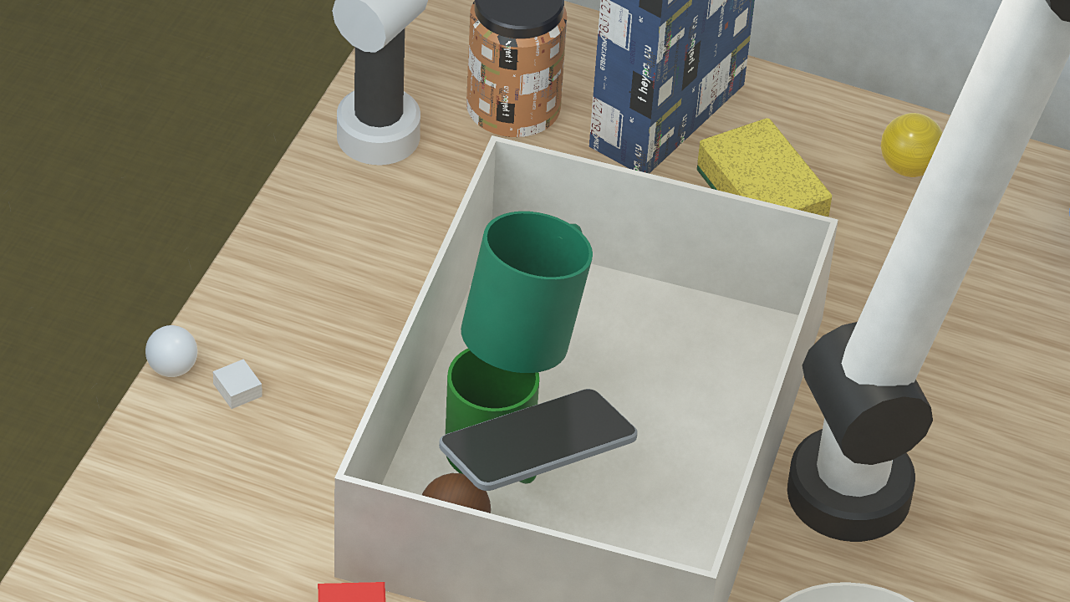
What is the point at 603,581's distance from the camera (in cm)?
246.3

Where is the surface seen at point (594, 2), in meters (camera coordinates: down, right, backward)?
(-0.302, 0.060, -3.294)

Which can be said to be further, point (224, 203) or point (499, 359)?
point (224, 203)

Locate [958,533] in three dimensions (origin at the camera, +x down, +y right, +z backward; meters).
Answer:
(0.187, 0.341, -2.618)

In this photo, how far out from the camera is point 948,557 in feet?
8.53

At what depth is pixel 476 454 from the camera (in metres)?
2.52

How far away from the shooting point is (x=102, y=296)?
3.81 m

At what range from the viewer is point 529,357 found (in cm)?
258.0

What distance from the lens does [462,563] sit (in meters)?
2.50

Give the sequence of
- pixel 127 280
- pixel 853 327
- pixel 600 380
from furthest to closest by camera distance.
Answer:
pixel 127 280 > pixel 600 380 > pixel 853 327

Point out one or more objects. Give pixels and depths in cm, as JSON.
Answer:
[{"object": "phone", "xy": [537, 439], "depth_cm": 254.2}]

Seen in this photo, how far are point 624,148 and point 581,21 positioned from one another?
0.644ft

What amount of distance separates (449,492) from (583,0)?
34.87 inches

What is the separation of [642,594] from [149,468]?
0.43 metres

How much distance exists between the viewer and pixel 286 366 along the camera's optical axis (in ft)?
8.89

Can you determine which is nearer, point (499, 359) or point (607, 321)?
point (499, 359)

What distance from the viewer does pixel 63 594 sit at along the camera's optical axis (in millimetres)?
2534

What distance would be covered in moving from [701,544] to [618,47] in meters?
0.47
